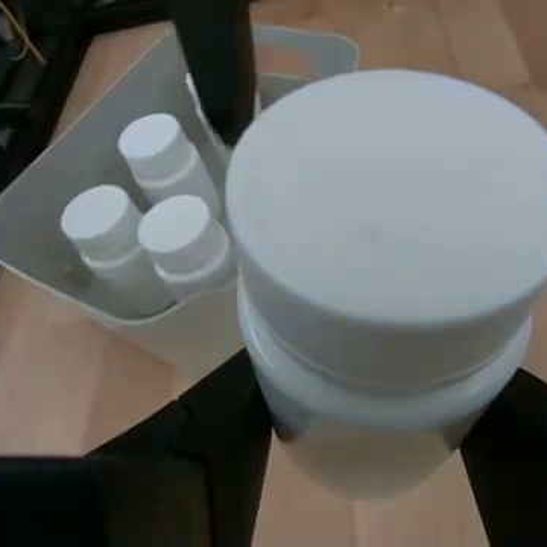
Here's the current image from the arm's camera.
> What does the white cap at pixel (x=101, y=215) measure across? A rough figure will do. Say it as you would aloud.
three centimetres
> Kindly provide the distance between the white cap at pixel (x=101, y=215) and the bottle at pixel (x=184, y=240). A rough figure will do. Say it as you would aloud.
five centimetres
